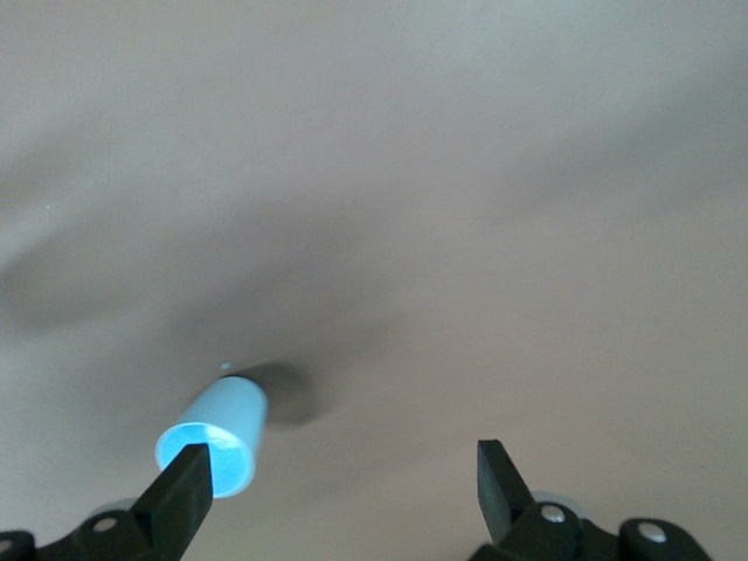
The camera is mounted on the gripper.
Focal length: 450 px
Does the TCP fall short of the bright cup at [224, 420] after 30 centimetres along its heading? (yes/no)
No.
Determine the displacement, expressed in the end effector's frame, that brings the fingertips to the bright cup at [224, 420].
Left by 4.2 inches, then down by 2.8 inches, then forward by 7.3 inches.
